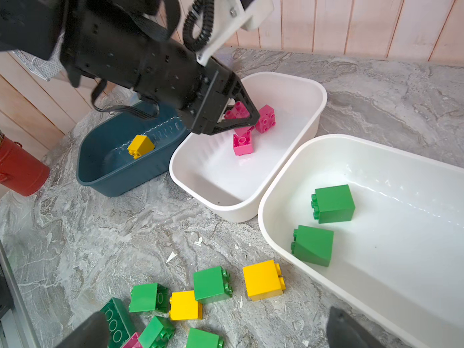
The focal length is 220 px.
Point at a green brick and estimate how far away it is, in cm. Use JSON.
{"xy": [313, 243], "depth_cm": 25.5}
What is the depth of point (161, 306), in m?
0.29
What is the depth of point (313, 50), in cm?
50.6
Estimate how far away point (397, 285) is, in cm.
23.7
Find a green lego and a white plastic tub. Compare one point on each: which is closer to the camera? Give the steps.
Green lego: at (213, 289), depth ≈ 27.0 cm
White plastic tub: at (439, 264), depth ≈ 23.4 cm
Depths: 23.4 < 27.0
Closer: white plastic tub
